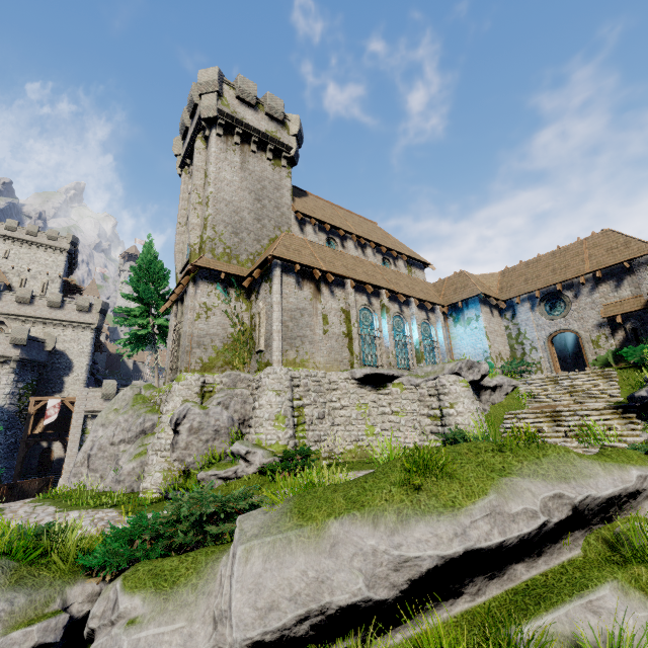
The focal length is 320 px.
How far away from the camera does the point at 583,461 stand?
5211 mm

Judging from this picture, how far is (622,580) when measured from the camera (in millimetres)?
4277

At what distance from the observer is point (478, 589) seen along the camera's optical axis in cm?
473

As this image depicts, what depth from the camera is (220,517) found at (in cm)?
691

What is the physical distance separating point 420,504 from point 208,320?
49.0 feet

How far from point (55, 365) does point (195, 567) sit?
47507mm

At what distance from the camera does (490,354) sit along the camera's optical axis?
22266 millimetres

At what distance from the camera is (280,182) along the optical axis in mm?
23219

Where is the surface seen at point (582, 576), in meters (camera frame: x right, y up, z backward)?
(3.62, -3.53, -4.53)

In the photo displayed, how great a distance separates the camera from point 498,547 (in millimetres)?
4430

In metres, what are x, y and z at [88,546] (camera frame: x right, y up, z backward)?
(-4.61, -4.35, -6.35)

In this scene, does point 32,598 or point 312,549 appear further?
point 32,598

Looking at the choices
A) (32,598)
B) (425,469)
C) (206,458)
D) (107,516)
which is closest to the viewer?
(425,469)

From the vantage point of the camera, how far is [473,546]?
4246 mm

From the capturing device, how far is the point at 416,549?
4254 millimetres

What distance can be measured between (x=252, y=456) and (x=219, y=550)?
6.06 meters

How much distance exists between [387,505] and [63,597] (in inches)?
235

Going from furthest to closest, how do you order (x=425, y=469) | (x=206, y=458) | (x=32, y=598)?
(x=206, y=458), (x=32, y=598), (x=425, y=469)

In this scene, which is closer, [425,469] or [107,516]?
[425,469]

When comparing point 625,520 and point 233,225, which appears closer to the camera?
point 625,520

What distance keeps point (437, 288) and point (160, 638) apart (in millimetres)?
26941

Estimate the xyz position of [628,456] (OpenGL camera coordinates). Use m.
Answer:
(5.19, -2.26, -5.53)

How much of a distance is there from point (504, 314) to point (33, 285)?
65846 millimetres
